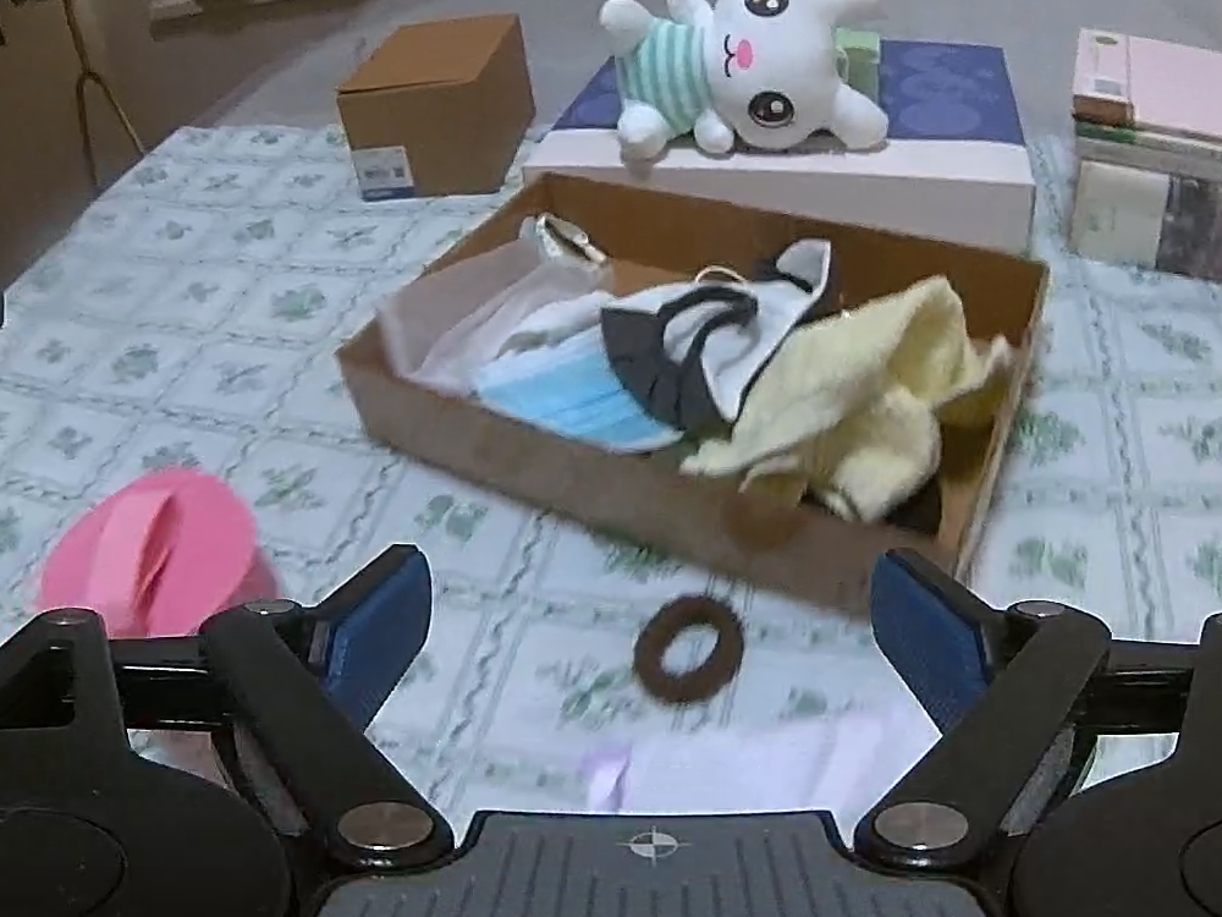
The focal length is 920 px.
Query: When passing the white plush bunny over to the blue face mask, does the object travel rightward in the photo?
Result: no
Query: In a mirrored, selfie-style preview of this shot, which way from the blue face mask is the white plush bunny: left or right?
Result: left
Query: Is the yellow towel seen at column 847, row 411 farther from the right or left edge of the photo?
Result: left
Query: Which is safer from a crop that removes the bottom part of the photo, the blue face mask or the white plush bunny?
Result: the white plush bunny
